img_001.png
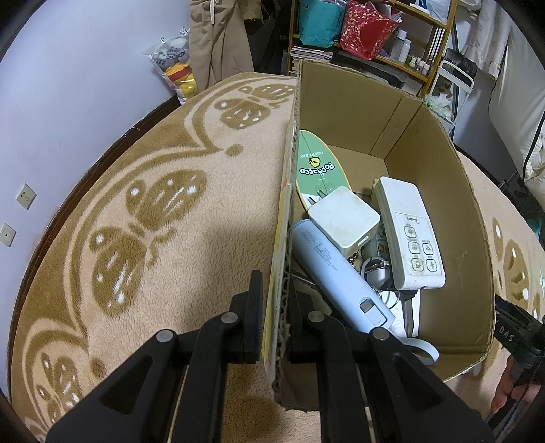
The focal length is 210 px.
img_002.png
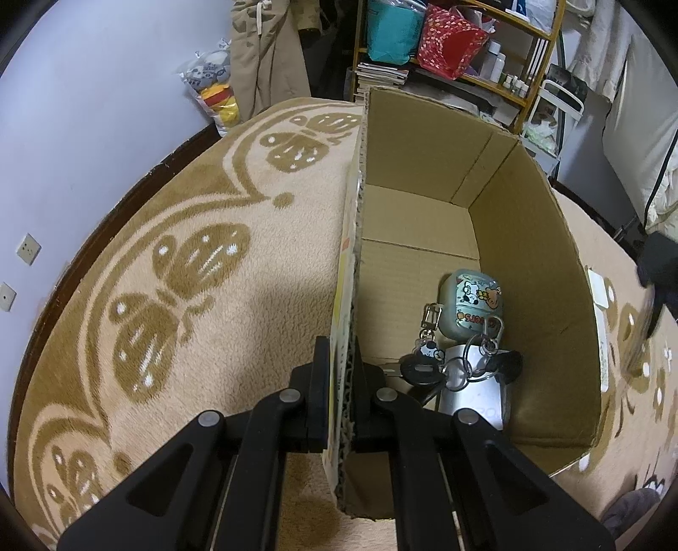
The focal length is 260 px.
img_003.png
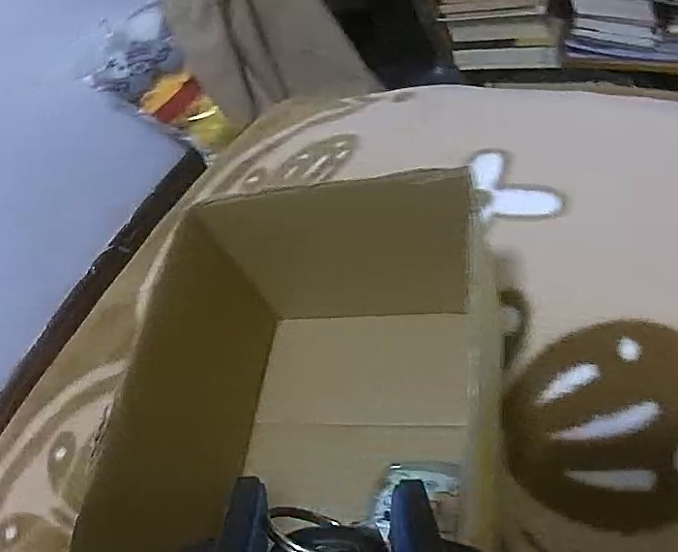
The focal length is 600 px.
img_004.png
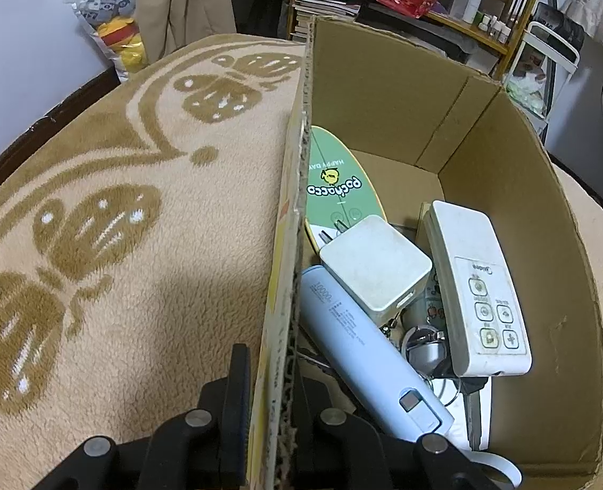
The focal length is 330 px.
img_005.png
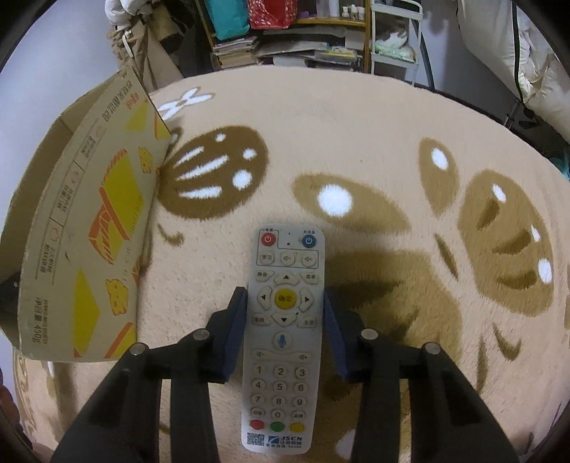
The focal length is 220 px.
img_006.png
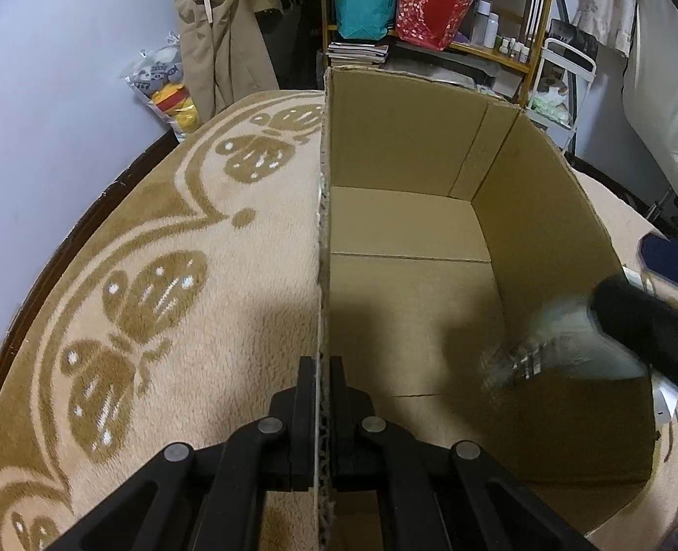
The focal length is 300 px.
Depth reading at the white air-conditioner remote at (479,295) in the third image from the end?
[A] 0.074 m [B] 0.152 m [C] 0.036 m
B
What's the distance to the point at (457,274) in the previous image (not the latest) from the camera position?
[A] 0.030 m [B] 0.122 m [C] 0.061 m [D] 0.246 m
B
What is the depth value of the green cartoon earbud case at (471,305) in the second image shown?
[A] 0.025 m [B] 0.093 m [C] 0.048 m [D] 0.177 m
D
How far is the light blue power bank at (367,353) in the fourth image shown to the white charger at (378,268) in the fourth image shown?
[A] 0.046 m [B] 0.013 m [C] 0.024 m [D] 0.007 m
A
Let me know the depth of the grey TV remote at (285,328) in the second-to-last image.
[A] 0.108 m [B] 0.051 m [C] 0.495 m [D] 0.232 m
A
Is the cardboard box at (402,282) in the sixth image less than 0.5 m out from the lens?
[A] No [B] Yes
B
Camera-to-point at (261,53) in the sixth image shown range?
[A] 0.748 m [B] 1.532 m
A
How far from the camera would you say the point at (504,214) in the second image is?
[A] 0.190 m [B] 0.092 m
A
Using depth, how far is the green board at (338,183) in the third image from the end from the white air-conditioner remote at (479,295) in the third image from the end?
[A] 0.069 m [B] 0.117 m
B
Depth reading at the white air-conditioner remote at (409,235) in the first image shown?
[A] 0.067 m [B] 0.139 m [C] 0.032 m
B
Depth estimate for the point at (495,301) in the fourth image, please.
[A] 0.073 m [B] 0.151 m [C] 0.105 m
B
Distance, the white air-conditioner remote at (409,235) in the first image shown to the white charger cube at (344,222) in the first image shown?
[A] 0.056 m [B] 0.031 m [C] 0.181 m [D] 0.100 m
A
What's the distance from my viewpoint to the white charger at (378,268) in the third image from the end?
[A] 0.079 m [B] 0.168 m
B
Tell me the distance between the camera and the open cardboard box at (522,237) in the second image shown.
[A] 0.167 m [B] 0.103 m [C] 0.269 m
A
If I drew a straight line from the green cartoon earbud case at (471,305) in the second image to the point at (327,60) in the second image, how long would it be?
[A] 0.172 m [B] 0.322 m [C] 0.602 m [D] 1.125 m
D
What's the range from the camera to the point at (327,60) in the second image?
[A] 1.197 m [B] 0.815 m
B
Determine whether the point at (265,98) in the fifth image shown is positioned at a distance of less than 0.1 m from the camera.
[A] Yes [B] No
B
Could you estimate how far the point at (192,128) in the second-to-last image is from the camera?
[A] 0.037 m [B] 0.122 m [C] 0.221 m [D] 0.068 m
C
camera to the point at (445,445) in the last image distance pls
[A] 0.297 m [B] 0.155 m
B
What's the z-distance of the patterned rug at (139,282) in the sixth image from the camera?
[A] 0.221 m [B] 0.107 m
A
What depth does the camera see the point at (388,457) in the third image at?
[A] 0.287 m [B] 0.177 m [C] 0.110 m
A
